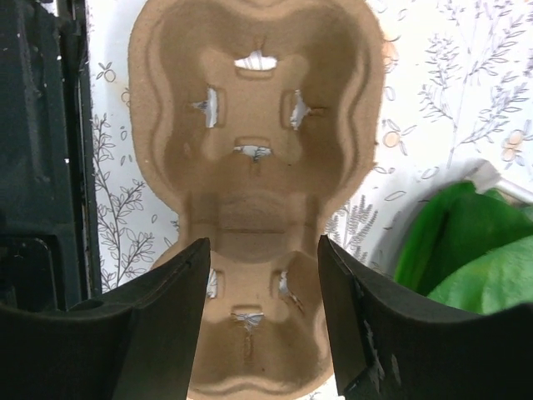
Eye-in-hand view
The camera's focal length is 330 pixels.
If this photo were flipped left-to-right, would the black rail at (33, 150) be to the left or right of the carrier at (258, 125)? right
To place a cup beside the black rail at (33, 150) on the side away from the carrier at (258, 125), should it go left or right of the black rail at (33, 150) in the image? left
